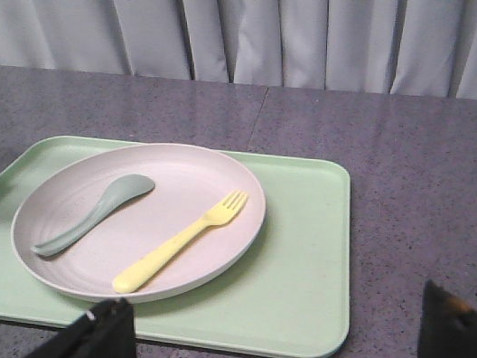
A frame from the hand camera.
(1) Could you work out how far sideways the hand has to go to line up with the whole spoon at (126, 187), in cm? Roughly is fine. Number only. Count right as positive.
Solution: -15
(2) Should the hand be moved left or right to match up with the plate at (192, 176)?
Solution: left
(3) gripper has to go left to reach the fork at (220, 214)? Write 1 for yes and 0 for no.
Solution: 1
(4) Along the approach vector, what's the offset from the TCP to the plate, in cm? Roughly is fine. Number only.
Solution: 37
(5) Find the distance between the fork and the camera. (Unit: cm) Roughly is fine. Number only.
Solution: 44
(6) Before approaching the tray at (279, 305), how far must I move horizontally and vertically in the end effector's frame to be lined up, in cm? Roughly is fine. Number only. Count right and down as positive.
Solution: [1, 13]
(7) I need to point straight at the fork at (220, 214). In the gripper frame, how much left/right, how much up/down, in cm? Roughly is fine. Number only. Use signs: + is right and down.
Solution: [-5, 9]
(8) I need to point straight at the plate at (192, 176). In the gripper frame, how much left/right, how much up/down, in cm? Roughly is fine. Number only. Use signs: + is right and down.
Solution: [-9, 7]
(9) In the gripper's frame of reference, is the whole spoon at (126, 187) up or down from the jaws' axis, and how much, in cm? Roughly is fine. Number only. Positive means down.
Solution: 7
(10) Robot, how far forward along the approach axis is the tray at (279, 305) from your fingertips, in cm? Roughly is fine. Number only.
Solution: 21
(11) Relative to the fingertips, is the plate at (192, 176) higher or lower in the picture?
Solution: higher
